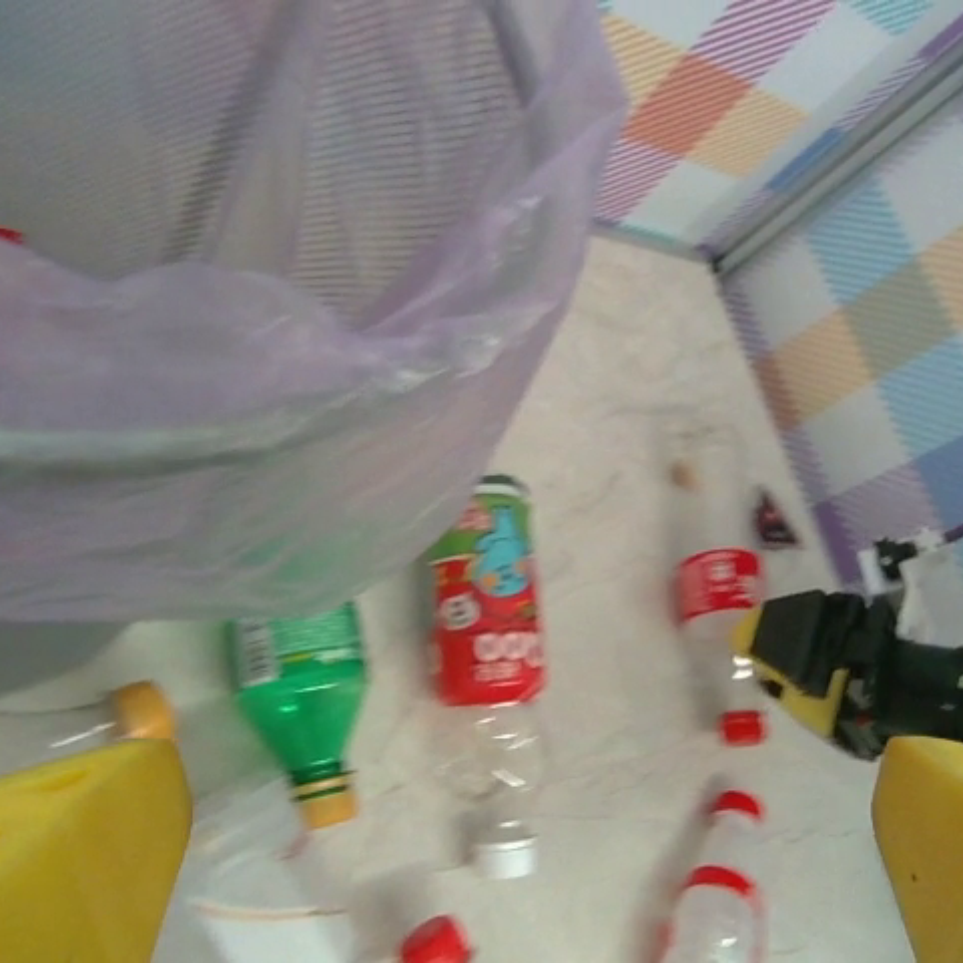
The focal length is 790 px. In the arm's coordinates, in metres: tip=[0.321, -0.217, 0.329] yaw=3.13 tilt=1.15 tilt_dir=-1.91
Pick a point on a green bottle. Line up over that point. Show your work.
Green bottle: pixel (297, 667)
Spot straight below the gripper: (58, 936)
Offset right in the image: about 0.055 m
Offset up in the image: about 0.102 m
Image right, in the arm's axes = (cos(yaw), sin(yaw)) = (cos(3.13), sin(3.13)) = (-1.000, 0.012)
Image up, in the arm's axes = (-sin(yaw), cos(yaw)) = (-0.012, -1.000)
Move = offset right * image right + offset up * image up = 0.055 * (-1.000, 0.012) + 0.102 * (-0.012, -1.000) = (-0.056, -0.101) m
New position = tip + move = (0.321, -0.217) + (-0.056, -0.101) = (0.265, -0.318) m
Length of the move = sqrt((-0.056)^2 + (-0.101)^2) = 0.115 m
Already lined up (within 0.02 m)? 0.115 >= 0.02, so no
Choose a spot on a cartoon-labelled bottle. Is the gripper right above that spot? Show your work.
Cartoon-labelled bottle: pixel (488, 643)
Spot straight below the gripper: (58, 936)
Offset right in the image: about 0.150 m
Offset up in the image: about 0.135 m
Image right, in the arm's axes = (cos(yaw), sin(yaw)) = (cos(3.13), sin(3.13)) = (-1.000, 0.012)
Image up, in the arm's axes = (-sin(yaw), cos(yaw)) = (-0.012, -1.000)
Move = offset right * image right + offset up * image up = 0.150 * (-1.000, 0.012) + 0.135 * (-0.012, -1.000) = (-0.152, -0.133) m
New position = tip + move = (0.321, -0.217) + (-0.152, -0.133) = (0.169, -0.350) m
Length of the move = sqrt((-0.152)^2 + (-0.133)^2) = 0.202 m
Lined up (within 0.02 m)? 0.202 >= 0.02, so no
